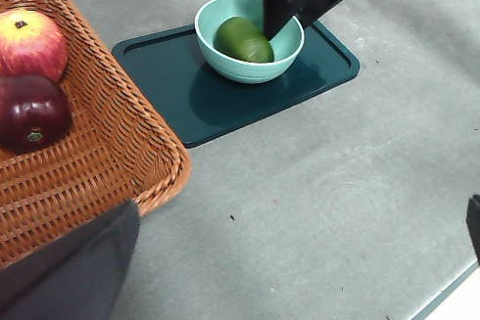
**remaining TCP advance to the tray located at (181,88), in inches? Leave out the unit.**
14.0

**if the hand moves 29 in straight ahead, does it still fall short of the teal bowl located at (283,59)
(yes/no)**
No

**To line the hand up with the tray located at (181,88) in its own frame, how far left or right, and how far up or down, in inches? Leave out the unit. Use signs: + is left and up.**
[5.3, -3.3]

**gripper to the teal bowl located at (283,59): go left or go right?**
left

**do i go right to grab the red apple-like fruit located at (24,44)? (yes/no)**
No

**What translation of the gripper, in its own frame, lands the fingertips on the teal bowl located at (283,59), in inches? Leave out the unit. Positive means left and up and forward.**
[1.0, -2.0, 14.2]

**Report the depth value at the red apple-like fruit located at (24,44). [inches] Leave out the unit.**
15.1

